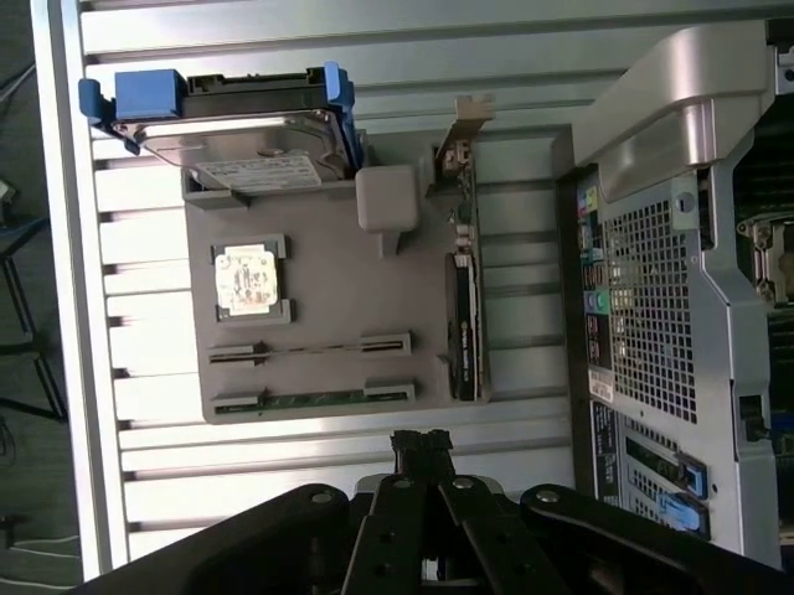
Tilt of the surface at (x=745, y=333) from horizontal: 1°
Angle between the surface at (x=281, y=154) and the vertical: 1°
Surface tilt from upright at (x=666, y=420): 0°
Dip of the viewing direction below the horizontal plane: 89°
